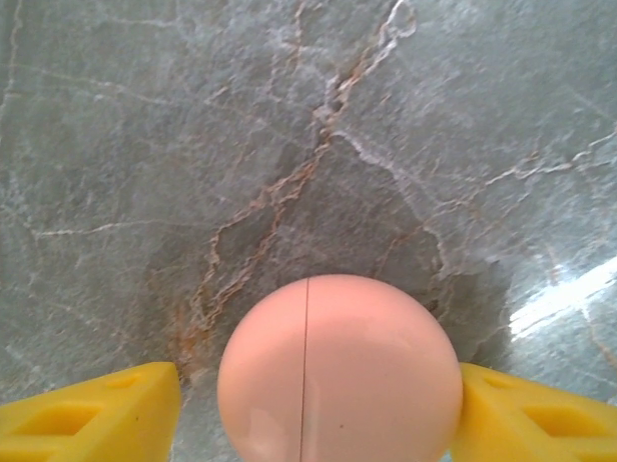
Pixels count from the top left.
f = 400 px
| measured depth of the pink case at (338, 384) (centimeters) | 7.3 |
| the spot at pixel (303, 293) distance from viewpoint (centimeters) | 7.7 |
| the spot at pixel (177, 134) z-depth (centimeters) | 8.2 |
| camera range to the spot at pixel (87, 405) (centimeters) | 6.8 |
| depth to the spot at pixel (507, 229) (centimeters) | 8.4 |
